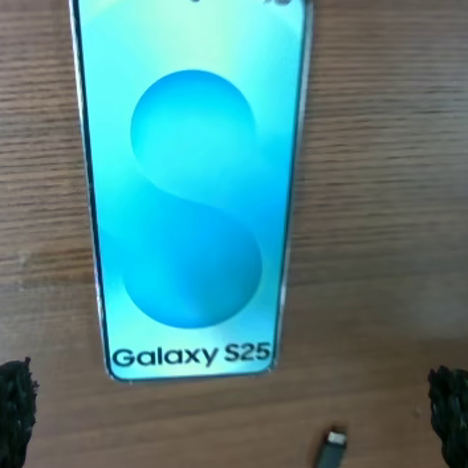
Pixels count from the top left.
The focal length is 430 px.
How far does the hand need to go straight ahead to be even with the phone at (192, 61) in inches? Number only.
2.8
Which direction and how far sideways to align the fingertips with the phone in inches?
left: 0.6
